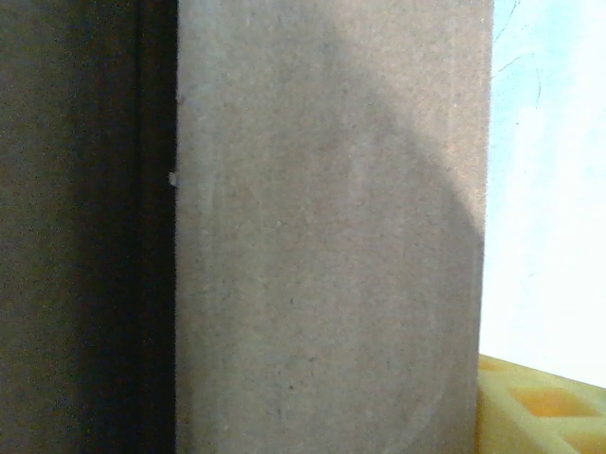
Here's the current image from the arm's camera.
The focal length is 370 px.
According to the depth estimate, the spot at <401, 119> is 0.054 meters from the camera.
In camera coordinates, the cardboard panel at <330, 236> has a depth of 0.052 meters.
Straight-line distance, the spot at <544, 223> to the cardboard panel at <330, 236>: 0.214 meters.
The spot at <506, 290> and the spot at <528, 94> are 0.116 meters apart.
